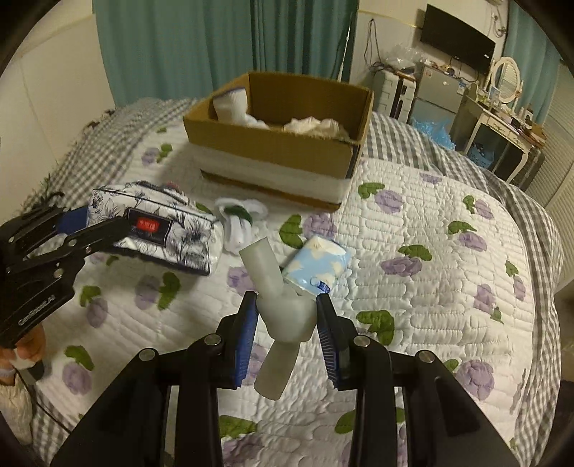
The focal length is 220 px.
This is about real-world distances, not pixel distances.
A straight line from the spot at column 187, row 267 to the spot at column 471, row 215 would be 0.395 m long.
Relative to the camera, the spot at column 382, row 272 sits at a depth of 0.234 m.
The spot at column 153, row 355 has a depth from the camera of 0.060 m.
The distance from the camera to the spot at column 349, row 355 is 0.068 m.
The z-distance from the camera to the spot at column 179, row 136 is 0.357 m.
